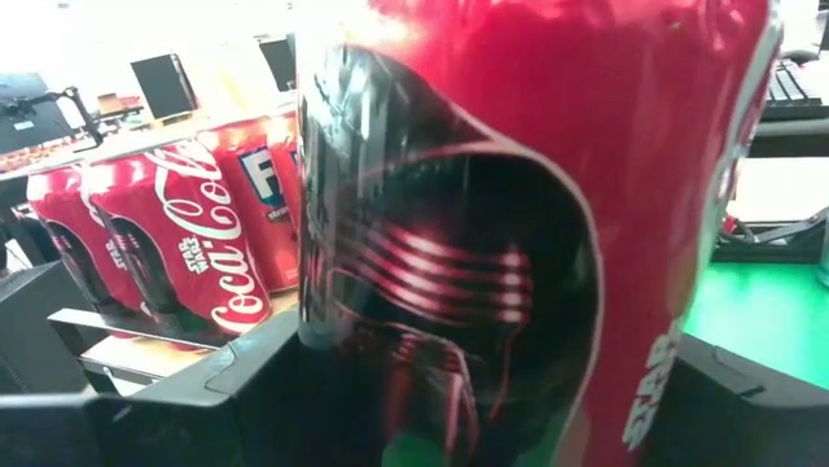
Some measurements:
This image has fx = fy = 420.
the red cola can at (x=525, y=131) offset above or below gripper aim (wrist camera) - 5.0 cm up
the red cola can at (x=525, y=131) lateral displacement - 0.2 cm to the right
gripper advance to level with the red Coca-Cola can at (x=58, y=200) - 13.1 cm
the red Coca-Cola can at (x=58, y=200) L-R distance from jaws - 21.5 cm to the left
